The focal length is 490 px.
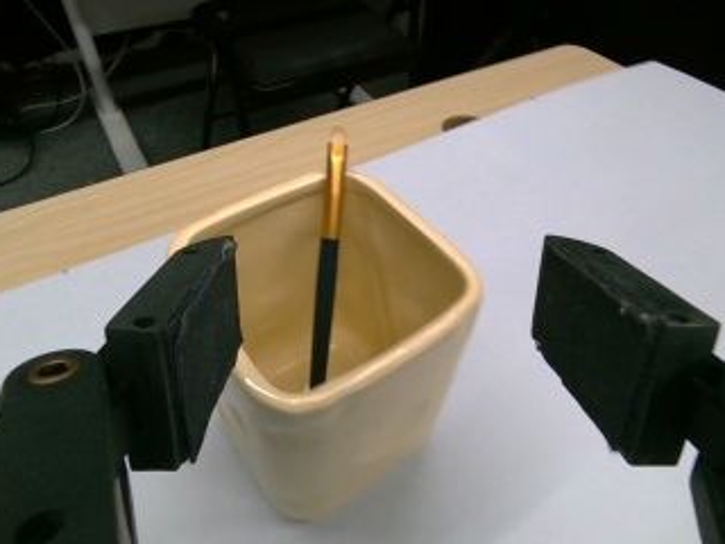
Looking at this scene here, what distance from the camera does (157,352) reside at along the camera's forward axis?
7.0cm

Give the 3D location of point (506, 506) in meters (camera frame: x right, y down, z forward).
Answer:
(0.064, 0.104, 0.218)

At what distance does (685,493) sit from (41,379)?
265 millimetres

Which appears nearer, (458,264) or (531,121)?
(458,264)

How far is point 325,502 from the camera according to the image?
19.1cm

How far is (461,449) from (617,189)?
25.2cm

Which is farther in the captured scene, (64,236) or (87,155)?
(87,155)

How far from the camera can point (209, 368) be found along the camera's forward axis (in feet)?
0.279

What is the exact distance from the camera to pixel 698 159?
16.04 inches

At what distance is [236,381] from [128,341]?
0.212ft

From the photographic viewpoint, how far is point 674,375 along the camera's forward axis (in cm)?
7.3

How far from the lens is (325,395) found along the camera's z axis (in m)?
0.127

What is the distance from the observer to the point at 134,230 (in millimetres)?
346

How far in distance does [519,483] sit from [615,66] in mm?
512

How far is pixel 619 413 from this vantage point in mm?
79

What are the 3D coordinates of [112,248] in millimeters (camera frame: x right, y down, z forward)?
(-172, -16, 334)

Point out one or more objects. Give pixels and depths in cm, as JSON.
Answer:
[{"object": "cup", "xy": [354, 397], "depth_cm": 13.2}]

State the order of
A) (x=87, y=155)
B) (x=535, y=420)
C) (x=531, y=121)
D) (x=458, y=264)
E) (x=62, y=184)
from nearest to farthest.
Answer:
(x=458, y=264), (x=535, y=420), (x=531, y=121), (x=62, y=184), (x=87, y=155)
